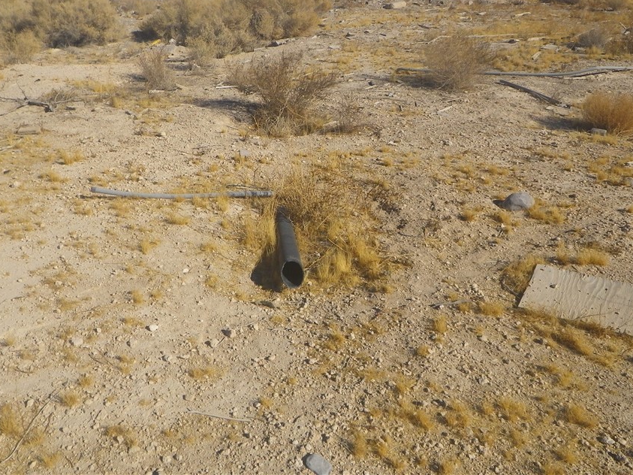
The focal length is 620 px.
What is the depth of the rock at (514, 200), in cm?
402.4
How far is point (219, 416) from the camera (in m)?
2.260
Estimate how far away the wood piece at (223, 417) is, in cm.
226.7
